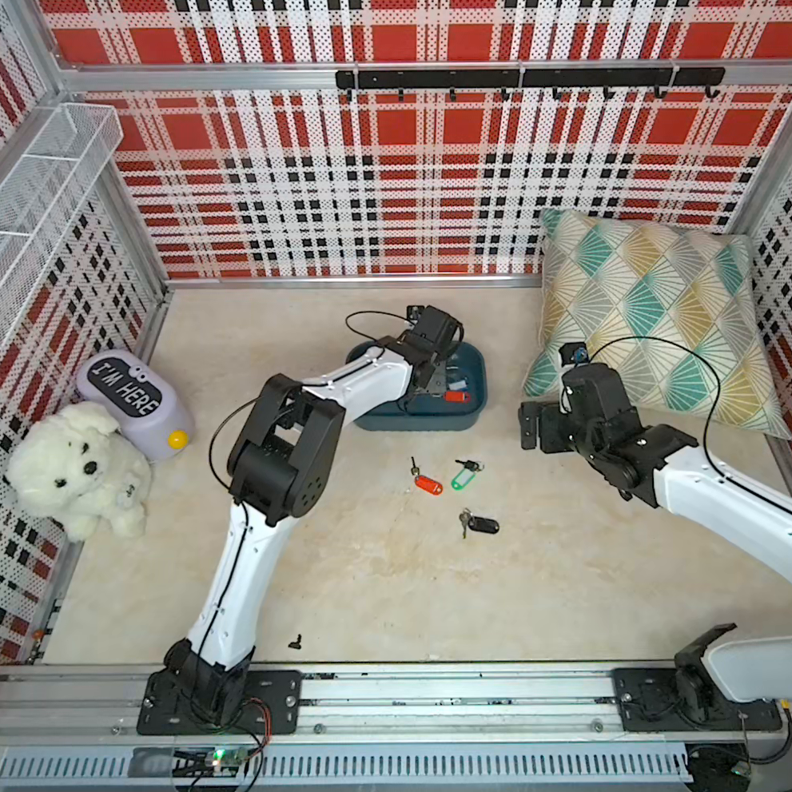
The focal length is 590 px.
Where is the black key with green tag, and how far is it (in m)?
(463, 477), 0.957 m
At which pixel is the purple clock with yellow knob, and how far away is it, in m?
(142, 405), 0.922 m
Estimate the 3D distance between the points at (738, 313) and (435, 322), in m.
0.539
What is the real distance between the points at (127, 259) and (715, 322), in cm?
109.8
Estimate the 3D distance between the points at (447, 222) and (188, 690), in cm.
89.4
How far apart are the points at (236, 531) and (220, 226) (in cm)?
73.9
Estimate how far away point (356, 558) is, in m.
0.874
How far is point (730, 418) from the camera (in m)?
0.944
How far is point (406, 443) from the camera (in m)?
0.997
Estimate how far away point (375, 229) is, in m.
1.208
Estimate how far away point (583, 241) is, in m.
1.083
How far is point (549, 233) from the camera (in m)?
1.148
